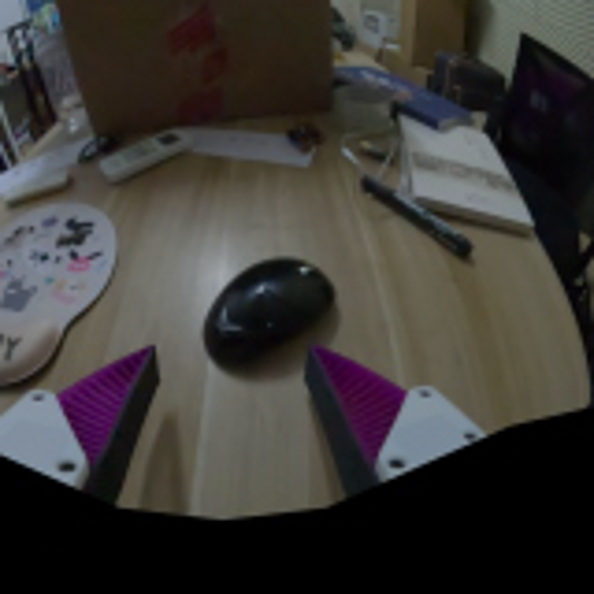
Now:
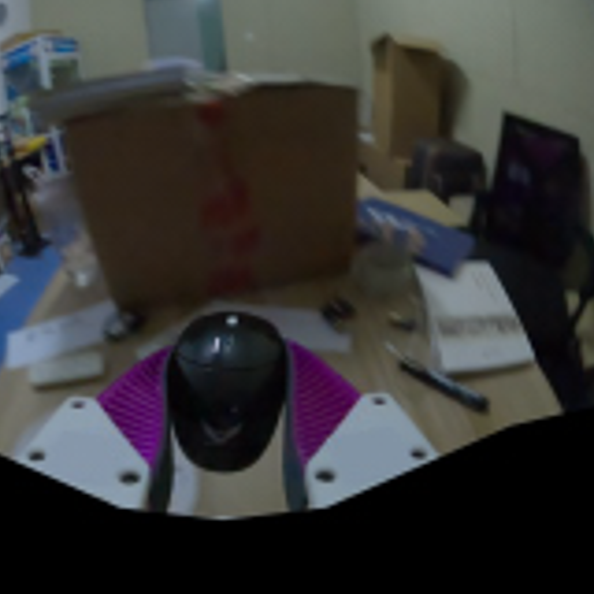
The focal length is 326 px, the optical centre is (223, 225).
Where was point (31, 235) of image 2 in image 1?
hidden
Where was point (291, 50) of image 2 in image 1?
out of view
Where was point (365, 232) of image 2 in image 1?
[348, 80]
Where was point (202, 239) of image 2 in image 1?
[172, 62]
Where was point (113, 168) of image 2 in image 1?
[93, 4]
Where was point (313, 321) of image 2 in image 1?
[277, 142]
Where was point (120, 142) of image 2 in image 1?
out of view
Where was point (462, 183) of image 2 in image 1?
[483, 100]
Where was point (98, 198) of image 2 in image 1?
[80, 31]
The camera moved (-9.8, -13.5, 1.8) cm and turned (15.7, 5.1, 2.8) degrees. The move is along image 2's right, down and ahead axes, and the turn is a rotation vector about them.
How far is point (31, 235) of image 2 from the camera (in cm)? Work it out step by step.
In image 1: hidden, so can't triangulate
Estimated depth ≈ 233.5 cm
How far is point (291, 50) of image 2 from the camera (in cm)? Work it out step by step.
In image 1: out of view, so can't triangulate
Estimated depth ≈ 328.4 cm
